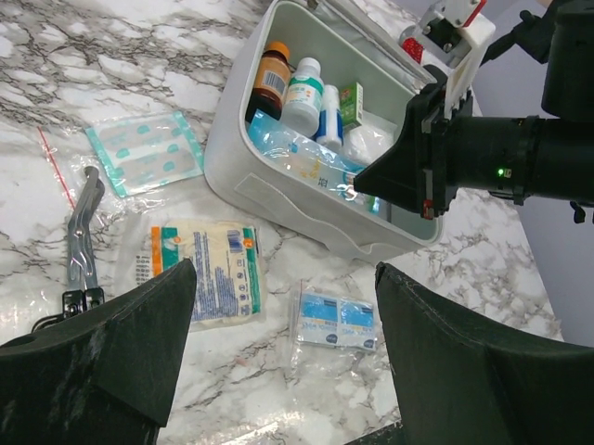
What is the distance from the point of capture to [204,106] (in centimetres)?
37.5

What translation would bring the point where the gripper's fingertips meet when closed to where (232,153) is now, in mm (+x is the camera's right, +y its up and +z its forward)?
(-48, 79, 149)

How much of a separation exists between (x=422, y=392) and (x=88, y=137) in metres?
0.313

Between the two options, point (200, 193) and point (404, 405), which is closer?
point (404, 405)

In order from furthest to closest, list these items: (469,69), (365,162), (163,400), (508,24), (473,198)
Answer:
(508,24)
(473,198)
(365,162)
(469,69)
(163,400)

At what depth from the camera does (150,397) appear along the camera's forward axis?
0.102 metres

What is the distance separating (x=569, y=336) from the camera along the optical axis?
26.82 inches

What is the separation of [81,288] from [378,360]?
0.295 m

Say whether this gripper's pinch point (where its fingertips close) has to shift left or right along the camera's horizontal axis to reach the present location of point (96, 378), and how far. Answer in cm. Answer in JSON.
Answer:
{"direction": "left", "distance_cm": 3.6}

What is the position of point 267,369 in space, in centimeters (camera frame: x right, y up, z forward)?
(-2.8, -12.6, 31.9)

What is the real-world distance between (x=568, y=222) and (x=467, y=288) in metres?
0.324

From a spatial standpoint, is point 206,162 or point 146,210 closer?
point 146,210

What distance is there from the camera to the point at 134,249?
0.289m

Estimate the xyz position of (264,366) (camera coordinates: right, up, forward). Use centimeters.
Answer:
(-3.0, -12.3, 31.9)

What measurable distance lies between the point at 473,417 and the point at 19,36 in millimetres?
394

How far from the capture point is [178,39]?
1.262 ft

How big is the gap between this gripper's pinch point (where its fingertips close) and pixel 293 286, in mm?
218

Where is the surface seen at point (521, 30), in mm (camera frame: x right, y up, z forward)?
(339, 301, 549)

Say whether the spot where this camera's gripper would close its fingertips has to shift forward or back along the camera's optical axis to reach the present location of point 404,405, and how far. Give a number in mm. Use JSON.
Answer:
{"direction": "back", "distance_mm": 40}

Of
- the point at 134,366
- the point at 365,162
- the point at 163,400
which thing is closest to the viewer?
the point at 134,366

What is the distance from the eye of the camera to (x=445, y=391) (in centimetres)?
7.9

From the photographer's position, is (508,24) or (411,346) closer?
(411,346)

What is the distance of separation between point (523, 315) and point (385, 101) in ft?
1.404

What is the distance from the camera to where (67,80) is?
0.995 ft

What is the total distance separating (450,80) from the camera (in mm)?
253

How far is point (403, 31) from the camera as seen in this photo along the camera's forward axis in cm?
65.1

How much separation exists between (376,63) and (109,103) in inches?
11.85
